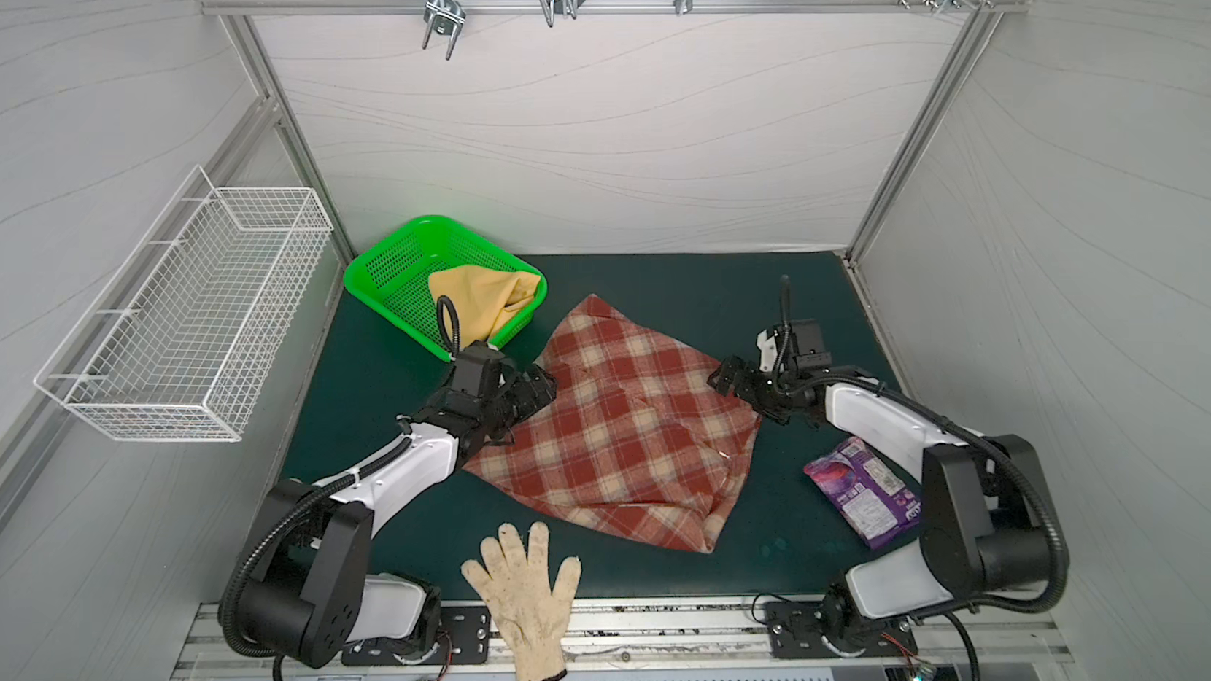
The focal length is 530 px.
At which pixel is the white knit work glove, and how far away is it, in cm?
(530, 608), 76.8 cm
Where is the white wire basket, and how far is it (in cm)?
(179, 340), 69.6 cm
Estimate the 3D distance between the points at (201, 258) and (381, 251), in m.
0.406
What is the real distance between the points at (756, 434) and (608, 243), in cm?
53.8
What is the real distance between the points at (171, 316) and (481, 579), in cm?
55.9
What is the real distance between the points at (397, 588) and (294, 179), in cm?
81.8
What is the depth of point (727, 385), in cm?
86.0
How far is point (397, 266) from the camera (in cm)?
117.6
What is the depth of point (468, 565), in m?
0.806
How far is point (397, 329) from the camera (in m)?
0.996
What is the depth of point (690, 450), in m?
0.911
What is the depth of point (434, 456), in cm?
59.0
